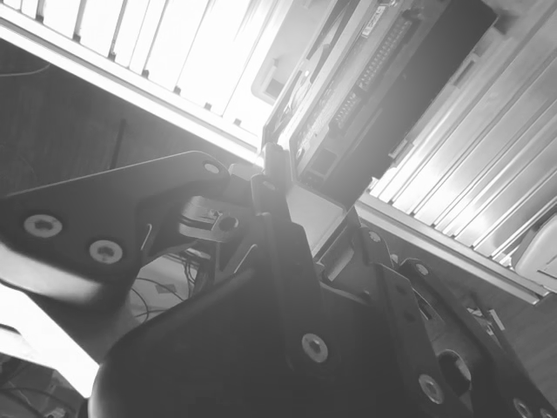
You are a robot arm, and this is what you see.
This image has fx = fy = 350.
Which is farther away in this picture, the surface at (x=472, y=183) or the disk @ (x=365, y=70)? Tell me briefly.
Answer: The surface at (x=472, y=183) is the more distant one.
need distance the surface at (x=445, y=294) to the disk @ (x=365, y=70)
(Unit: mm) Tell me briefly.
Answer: Straight line: 80 millimetres.
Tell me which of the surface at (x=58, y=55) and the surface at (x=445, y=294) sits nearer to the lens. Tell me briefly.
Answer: It's the surface at (x=445, y=294).
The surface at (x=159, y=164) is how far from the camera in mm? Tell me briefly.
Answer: Roughly 99 millimetres.
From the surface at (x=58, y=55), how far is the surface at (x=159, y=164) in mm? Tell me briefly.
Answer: About 394 millimetres, straight-line.
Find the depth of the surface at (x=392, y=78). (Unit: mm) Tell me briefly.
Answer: Looks like 112 millimetres.
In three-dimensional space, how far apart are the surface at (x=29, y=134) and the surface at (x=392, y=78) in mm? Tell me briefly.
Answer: Just about 1589 millimetres.
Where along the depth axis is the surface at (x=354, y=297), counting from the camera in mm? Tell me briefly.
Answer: Maybe 96 millimetres.
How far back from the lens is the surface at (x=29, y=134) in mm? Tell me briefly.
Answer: It's roughly 1321 millimetres from the lens.
